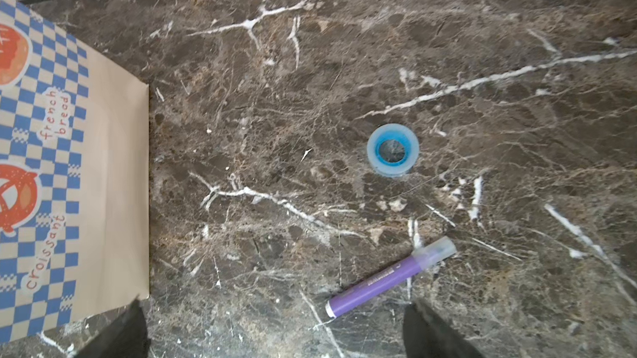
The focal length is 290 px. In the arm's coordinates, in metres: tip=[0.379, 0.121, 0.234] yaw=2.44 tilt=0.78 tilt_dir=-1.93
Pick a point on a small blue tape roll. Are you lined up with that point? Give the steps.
Small blue tape roll: pixel (389, 132)
Going straight down, the gripper lands at: (340, 262)
Offset right in the picture ≈ 0.058 m
Offset up in the picture ≈ 0.120 m
Picture right, in the arm's axes = (cos(yaw), sin(yaw)) = (cos(2.44), sin(2.44)) = (-0.764, 0.645)
Picture up, in the arm's axes = (-sin(yaw), cos(yaw)) = (-0.645, -0.764)
Move = offset right × picture right + offset up × picture up = 0.058 × (-0.764, 0.645) + 0.120 × (-0.645, -0.764) = (-0.122, -0.054) m
Goal = tip + move = (0.379, 0.121) + (-0.122, -0.054) = (0.257, 0.067) m
Distance to move = √((-0.122)² + (-0.054)²) = 0.133 m
Lined up (within 0.02 m)? 0.133 ≥ 0.02, so no
